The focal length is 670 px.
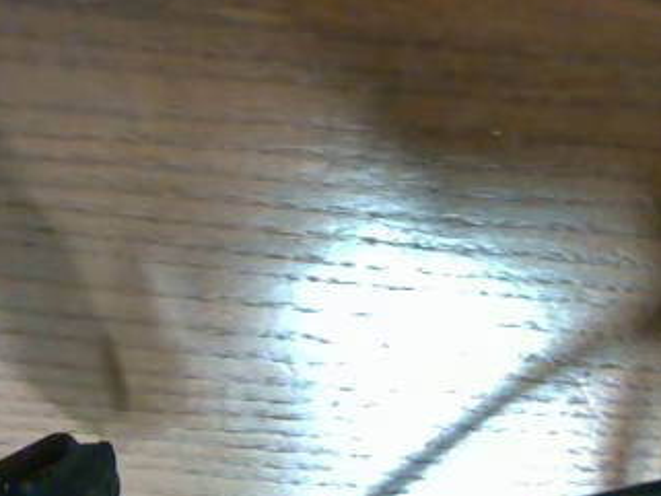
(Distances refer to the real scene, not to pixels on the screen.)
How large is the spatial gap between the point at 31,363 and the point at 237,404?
0.030 metres

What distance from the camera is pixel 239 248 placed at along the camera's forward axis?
3.62 inches

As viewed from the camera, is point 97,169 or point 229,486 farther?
point 229,486

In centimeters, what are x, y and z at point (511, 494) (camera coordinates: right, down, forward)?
(3.0, 4.1, 10.9)

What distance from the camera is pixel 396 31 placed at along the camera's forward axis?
7.7cm

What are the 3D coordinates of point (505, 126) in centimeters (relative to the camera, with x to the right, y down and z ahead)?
(2.2, -1.5, 8.0)

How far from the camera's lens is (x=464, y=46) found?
0.252 feet

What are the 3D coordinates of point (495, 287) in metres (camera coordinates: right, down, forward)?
(0.023, 0.005, 0.091)

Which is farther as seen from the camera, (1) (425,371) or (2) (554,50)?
(1) (425,371)

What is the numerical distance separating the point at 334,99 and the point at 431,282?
0.028m

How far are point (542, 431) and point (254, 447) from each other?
4.6 cm

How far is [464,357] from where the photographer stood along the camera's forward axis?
0.318ft

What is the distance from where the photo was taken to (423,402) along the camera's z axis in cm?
10.1

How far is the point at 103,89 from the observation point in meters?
0.084

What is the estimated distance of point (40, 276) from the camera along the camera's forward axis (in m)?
0.097

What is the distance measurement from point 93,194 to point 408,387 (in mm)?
51

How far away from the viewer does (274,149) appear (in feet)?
0.279

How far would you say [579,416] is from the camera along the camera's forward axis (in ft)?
0.329

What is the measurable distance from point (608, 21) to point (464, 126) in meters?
0.021

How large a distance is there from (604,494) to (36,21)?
0.104m
